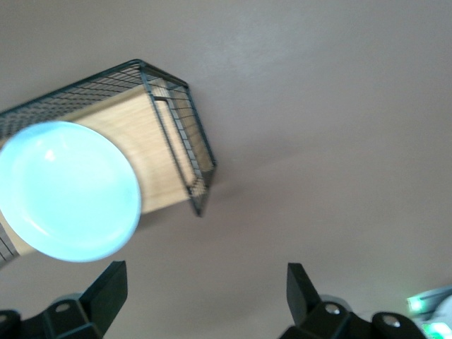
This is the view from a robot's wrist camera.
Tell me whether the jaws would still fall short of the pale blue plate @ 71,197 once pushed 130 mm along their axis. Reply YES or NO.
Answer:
YES
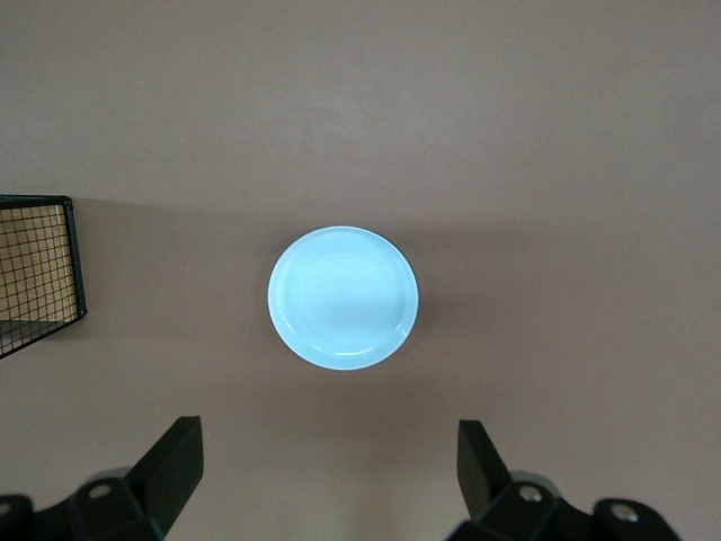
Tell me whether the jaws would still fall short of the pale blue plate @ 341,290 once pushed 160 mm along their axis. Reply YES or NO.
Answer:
YES
